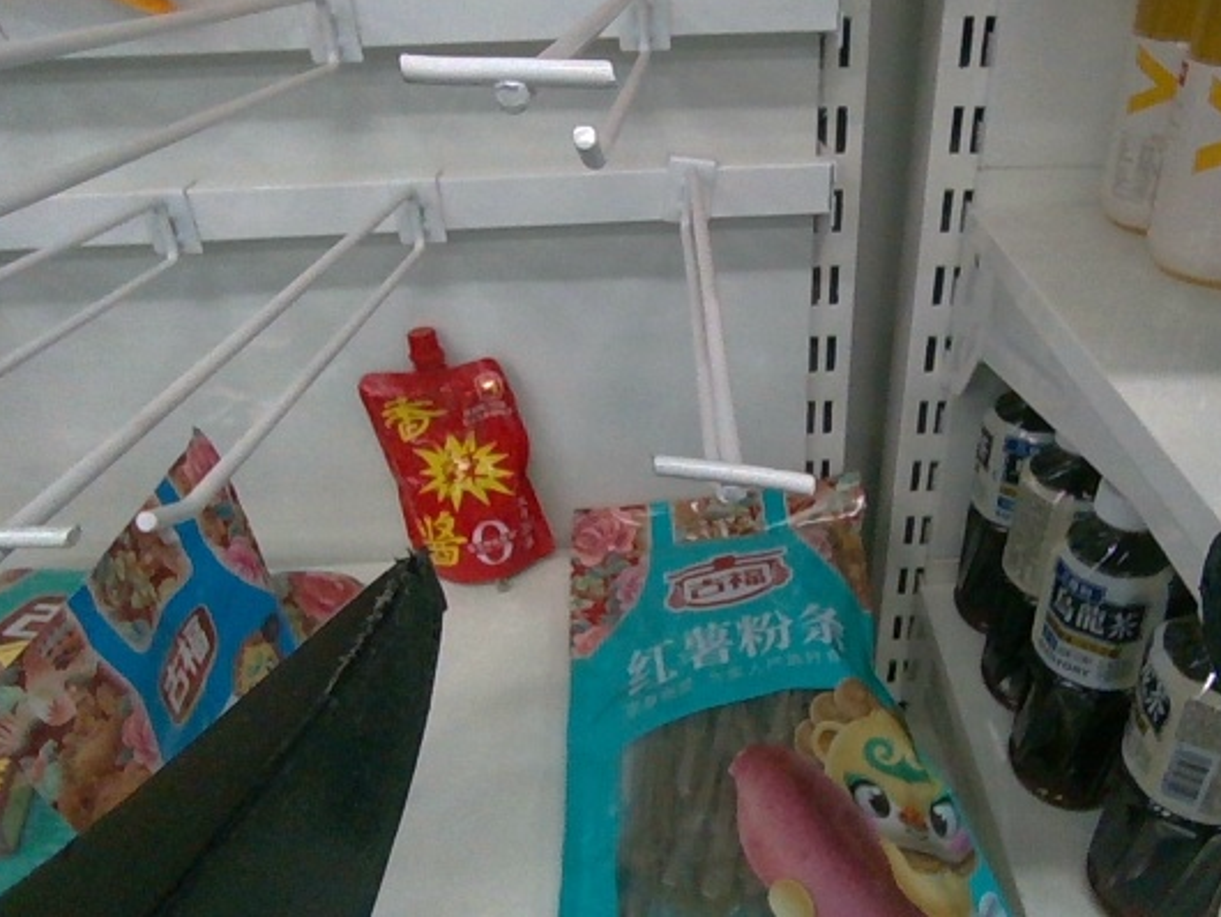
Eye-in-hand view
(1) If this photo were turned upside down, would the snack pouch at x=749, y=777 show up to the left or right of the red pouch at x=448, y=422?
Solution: left
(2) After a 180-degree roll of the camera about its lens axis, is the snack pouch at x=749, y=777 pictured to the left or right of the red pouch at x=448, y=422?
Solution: left
